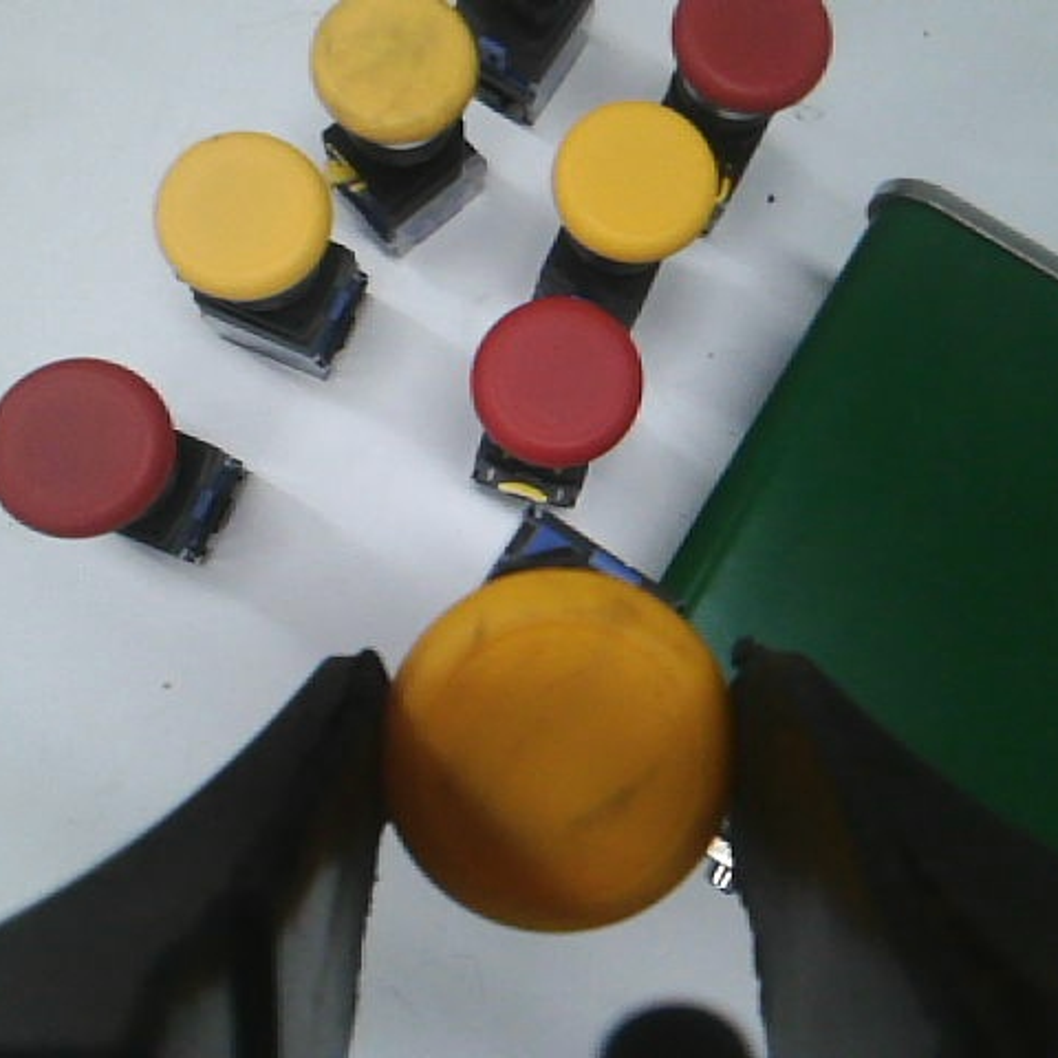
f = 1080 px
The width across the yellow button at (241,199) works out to four centimetres.
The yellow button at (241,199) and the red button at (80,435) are six centimetres apart.
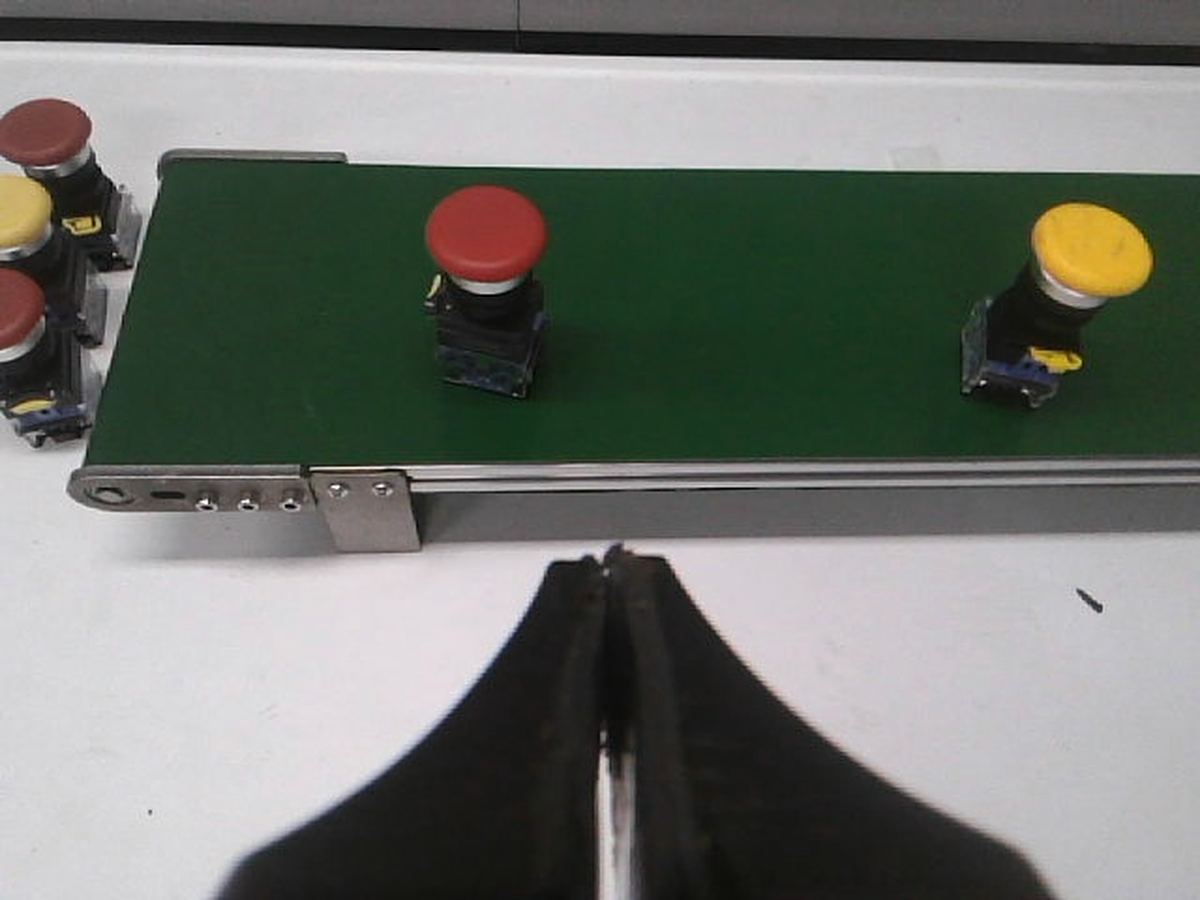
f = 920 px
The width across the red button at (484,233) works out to four centimetres.
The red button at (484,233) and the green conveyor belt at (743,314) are twelve centimetres apart.
